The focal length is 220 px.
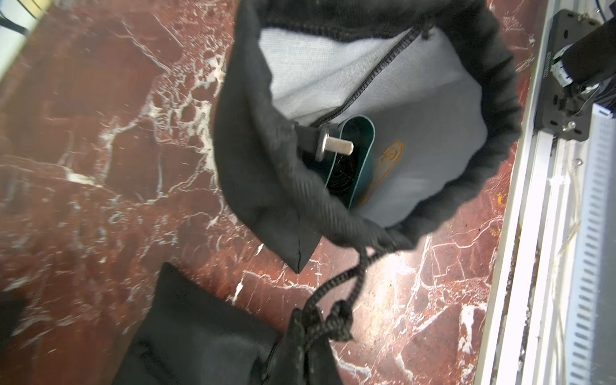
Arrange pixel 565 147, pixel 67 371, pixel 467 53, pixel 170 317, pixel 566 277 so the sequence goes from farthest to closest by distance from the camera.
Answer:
pixel 565 147
pixel 566 277
pixel 67 371
pixel 170 317
pixel 467 53

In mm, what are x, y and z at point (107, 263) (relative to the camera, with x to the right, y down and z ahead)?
(-243, 81, 264)

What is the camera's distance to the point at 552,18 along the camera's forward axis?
36.3cm

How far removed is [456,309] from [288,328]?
0.295 metres

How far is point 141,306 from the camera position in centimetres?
25.9

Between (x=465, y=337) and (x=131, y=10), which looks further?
(x=131, y=10)

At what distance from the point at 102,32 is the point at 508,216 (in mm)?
618

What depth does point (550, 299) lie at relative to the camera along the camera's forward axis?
29.1 cm

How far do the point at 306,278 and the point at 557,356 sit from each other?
0.325 metres

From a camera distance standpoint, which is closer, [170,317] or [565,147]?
[170,317]

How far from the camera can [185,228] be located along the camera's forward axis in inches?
10.86

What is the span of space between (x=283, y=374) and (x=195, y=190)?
26.6 cm

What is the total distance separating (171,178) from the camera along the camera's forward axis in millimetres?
283

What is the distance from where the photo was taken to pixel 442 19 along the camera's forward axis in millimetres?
116

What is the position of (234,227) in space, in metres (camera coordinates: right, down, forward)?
(-0.093, 0.042, 0.280)

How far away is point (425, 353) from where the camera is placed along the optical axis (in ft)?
0.894

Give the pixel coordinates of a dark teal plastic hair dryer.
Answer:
(365, 155)

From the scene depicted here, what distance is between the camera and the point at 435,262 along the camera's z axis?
11.44 inches
